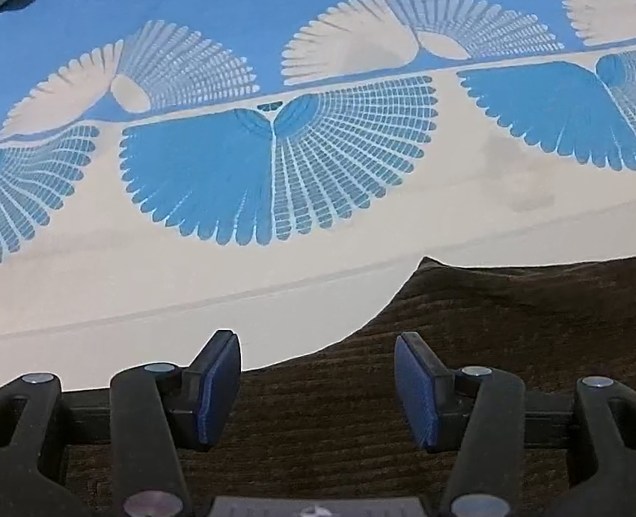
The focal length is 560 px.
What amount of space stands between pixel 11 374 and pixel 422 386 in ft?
0.993

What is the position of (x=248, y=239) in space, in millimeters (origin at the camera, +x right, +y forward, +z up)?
(-46, 364, 12)

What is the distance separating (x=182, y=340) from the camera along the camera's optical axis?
0.324 metres

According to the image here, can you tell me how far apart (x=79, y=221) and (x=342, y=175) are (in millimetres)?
198

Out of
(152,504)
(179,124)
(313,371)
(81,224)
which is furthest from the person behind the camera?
(179,124)

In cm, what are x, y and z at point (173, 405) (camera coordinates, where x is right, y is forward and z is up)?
(-2.6, 9.7, -2.7)

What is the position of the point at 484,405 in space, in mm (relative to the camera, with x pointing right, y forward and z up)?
(28, 91, -26)

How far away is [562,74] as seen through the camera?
43.6cm

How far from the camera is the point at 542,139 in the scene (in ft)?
1.286

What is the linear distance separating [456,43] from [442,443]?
45.2 centimetres

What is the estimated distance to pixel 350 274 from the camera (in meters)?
0.339

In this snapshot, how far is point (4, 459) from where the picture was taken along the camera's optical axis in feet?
0.220

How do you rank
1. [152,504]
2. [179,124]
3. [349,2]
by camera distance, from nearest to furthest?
[152,504], [179,124], [349,2]

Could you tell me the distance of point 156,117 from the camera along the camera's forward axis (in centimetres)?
45.0

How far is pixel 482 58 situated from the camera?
45.7 cm

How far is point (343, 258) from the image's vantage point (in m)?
0.347

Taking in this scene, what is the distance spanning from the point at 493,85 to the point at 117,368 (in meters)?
0.360

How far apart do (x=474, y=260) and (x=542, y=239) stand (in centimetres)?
5.0

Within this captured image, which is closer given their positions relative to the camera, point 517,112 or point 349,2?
point 517,112

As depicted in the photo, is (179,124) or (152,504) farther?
(179,124)

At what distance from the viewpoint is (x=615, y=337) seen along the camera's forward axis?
271 millimetres

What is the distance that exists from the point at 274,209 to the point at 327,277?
68 mm

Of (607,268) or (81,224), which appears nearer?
(607,268)
